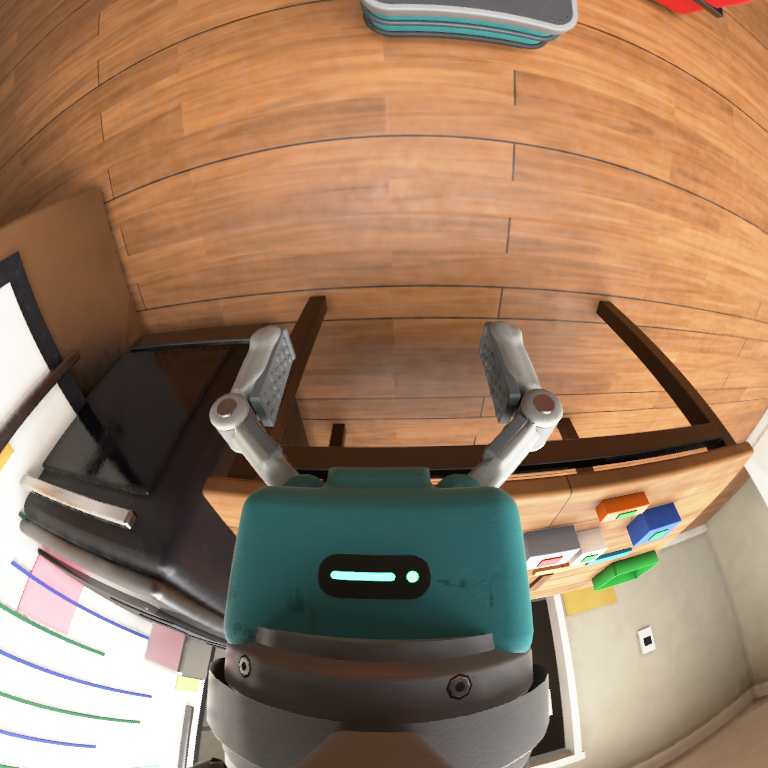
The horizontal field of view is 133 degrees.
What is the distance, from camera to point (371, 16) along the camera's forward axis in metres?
0.408

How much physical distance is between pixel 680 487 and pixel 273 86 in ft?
4.581

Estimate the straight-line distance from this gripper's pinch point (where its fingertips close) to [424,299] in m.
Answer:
0.996

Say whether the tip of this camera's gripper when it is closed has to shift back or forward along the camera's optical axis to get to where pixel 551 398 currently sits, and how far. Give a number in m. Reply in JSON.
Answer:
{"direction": "back", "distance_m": 0.033}

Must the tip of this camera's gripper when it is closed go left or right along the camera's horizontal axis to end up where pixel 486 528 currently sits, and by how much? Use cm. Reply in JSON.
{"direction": "right", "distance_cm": 1.8}

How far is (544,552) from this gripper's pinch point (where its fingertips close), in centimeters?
52.5

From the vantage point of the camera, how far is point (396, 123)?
28.37 inches

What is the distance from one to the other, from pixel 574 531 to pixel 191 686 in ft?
6.141

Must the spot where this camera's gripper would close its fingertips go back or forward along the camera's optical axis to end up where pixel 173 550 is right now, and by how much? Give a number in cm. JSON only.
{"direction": "forward", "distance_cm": 36.6}

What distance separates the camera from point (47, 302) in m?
0.620

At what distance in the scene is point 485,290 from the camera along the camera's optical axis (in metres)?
1.038

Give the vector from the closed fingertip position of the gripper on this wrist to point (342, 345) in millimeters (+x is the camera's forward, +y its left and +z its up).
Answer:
(1072, 151, 123)

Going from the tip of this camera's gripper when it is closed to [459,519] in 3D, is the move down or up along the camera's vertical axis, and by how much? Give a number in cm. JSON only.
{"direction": "down", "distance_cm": 4.2}

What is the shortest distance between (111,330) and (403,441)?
4.381 feet

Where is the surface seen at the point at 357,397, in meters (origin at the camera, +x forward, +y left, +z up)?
(1.344, 0.108, -0.055)

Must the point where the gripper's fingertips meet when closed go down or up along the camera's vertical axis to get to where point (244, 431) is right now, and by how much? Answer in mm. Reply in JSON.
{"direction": "down", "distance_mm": 30}

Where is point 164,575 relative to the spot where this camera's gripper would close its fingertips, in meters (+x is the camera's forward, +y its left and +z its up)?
(0.338, 0.417, -0.381)

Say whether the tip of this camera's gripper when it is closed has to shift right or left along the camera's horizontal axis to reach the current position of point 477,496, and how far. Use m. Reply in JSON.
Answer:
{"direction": "right", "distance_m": 0.017}

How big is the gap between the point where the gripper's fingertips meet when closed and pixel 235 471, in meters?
0.492

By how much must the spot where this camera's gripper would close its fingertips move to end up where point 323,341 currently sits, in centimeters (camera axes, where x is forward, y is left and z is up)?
(106.3, 22.0, 13.7)
